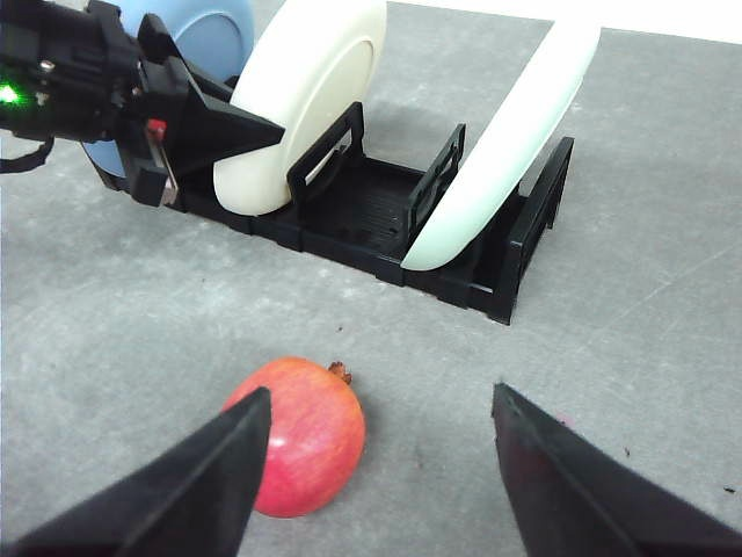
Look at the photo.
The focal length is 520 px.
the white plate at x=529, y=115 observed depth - 24.4 centimeters.
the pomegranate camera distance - 25.5 centimeters.
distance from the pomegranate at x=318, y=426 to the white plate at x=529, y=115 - 17.8 centimeters.
